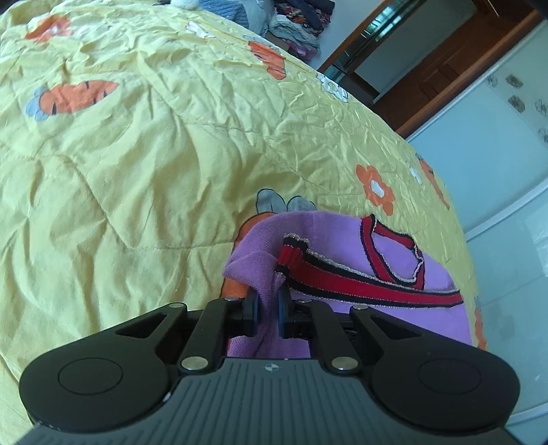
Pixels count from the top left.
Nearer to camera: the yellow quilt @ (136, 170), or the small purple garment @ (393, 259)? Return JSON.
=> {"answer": "yellow quilt"}
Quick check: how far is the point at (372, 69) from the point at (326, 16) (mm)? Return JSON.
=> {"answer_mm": 2144}
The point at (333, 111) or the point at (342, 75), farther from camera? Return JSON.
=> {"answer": "point at (342, 75)"}
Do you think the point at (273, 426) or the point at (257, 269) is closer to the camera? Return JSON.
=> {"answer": "point at (273, 426)"}
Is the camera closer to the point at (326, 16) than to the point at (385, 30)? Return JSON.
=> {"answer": true}
